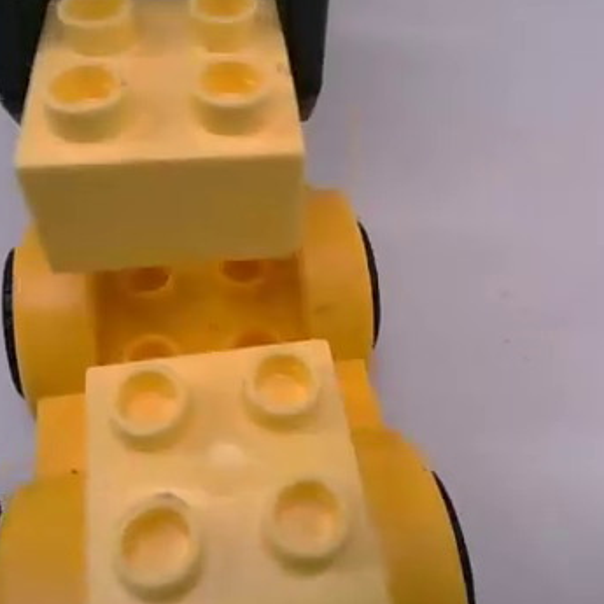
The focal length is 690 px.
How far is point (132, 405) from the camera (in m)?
0.086
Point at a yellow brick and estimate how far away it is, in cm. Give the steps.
Location: (230, 529)
Endpoints: (86, 490), (361, 490)
Span in the image = 361 − 86 = 275 px
Physical span ≈ 3.2 cm
Depth = focal length × physical span ÷ span in the image = 690 × 3.2 ÷ 275 = 8.0 cm
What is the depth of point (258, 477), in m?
0.080
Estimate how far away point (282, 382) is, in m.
0.090
